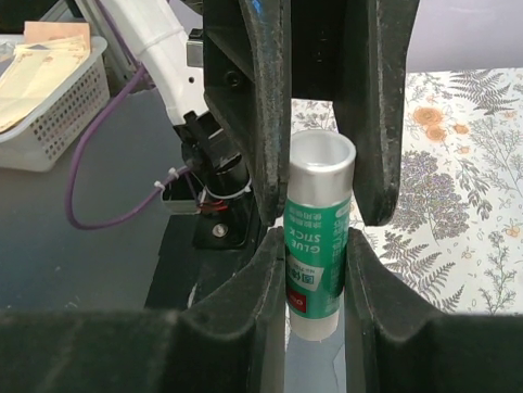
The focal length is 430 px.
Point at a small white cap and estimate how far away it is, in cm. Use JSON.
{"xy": [307, 329], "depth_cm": 13.8}
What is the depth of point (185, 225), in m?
0.563
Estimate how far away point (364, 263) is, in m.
0.111
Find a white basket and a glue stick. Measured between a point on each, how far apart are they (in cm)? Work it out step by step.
White basket: pixel (33, 146), depth ≈ 60.6 cm
Glue stick: pixel (321, 155), depth ≈ 10.8 cm
Offset across the image ≈ 42.0 cm
Depth offset = 60.6 − 10.8 = 49.8 cm
Straight-line distance = √(offset across the image² + depth offset²) = √(42.0² + 49.8²) = 65.1 cm
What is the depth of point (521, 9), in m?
0.696
